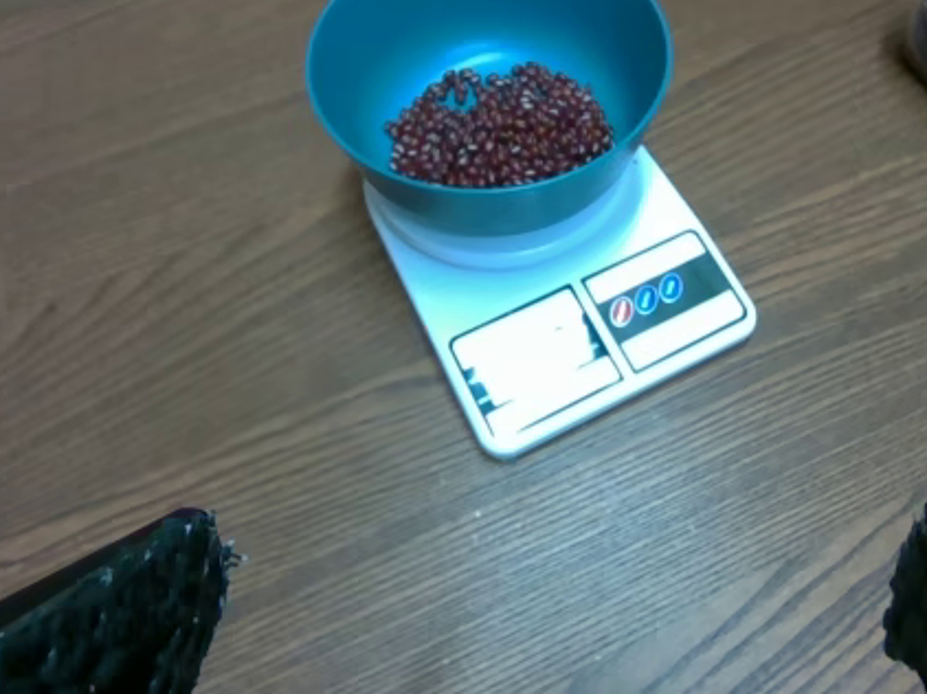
<question>What's the remaining forward stroke to the blue bowl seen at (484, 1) (inches)?</question>
<answer>13.8 in.</answer>
<question>What's the remaining forward stroke to the white scale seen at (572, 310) (inches)?</question>
<answer>9.7 in.</answer>
<question>For alignment with the blue bowl, would you move the gripper left or right?</question>
<answer>Left.</answer>
<question>Give the vertical distance between the gripper's pointing direction and the blue bowl in the hand-mounted camera view. Give it in inches.</question>
<answer>Up 1.9 in.</answer>
